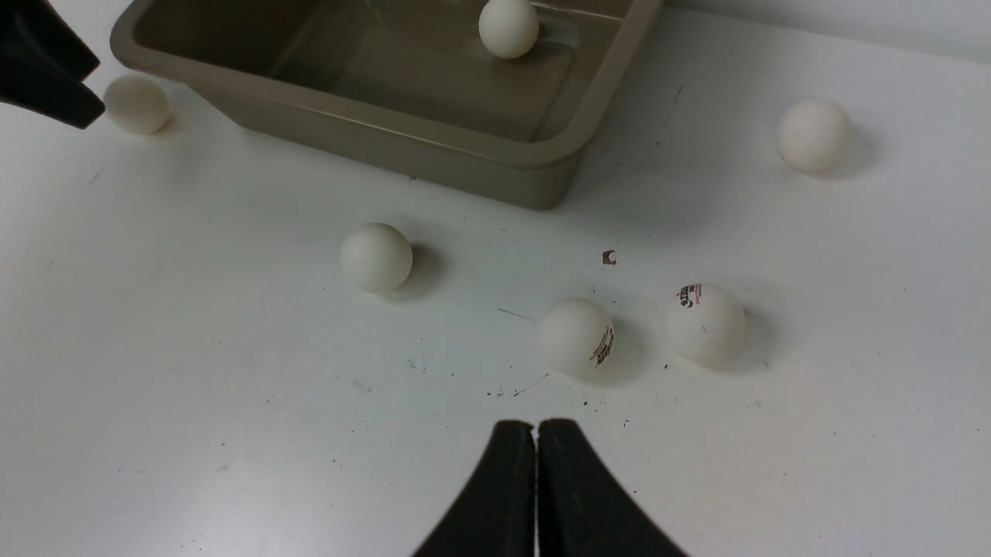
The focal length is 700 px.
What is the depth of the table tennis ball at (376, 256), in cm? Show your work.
Physical size ≈ 3.8 cm
Edge pixels: (355, 230), (399, 285)
Size in pixels = √((399 - 355)² + (285 - 230)²) = 70 px
Depth = focal length × physical size / size in pixels = 700 × 3.8 / 70 = 38.0 cm
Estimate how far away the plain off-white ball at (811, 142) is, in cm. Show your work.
Physical size ≈ 4.0 cm
Edge pixels: (802, 171), (826, 99)
Size in pixels = √((826 - 802)² + (171 - 99)²) = 76 px
Depth = focal length × physical size / size in pixels = 700 × 4.0 / 76 = 36.8 cm
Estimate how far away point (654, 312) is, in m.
0.382
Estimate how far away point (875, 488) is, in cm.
32.6
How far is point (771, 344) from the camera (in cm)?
36.5
